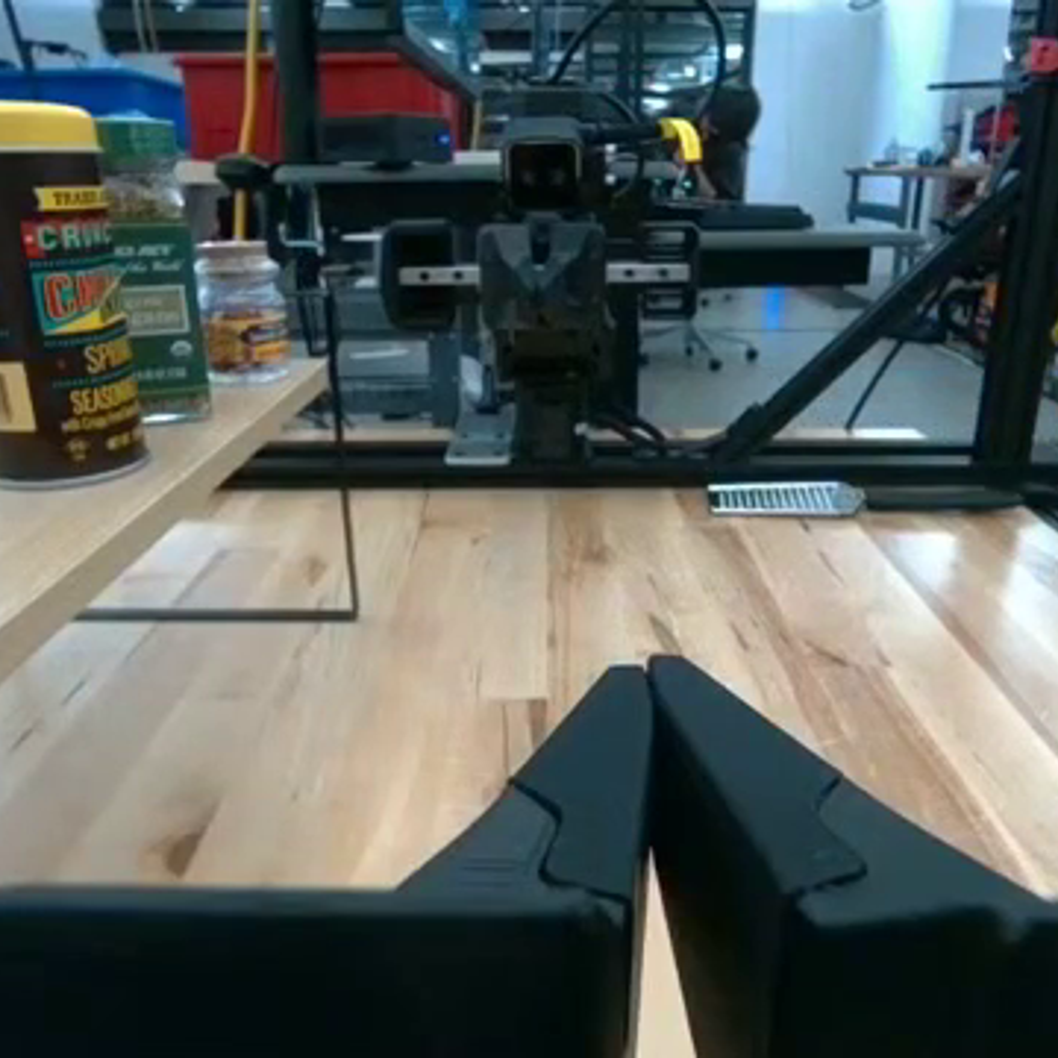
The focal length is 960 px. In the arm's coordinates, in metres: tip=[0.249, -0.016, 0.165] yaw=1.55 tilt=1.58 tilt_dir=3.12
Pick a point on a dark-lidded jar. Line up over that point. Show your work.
Dark-lidded jar: at (154, 245)
Where the gripper would land: below the image
Gap right in the image ≈ -0.166 m
Gap up in the image ≈ 0.273 m
Image right, in the arm's axes = (cos(yaw), sin(yaw)) = (cos(1.55), sin(1.55)) = (0.021, 1.000)
Image up, in the arm's axes = (-sin(yaw), cos(yaw)) = (-1.000, 0.021)
Move = gap right × image right + gap up × image up = -0.166 × (0.021, 1.000) + 0.273 × (-1.000, 0.021) = (-0.276, -0.160) m
Goal = tip + move = (0.249, -0.016) + (-0.276, -0.160) = (-0.027, -0.176) m
Length of the move = √((-0.276)² + (-0.160)²) = 0.319 m
Lined up before the move (within 0.02 m)? 0.319 ≥ 0.02, so no
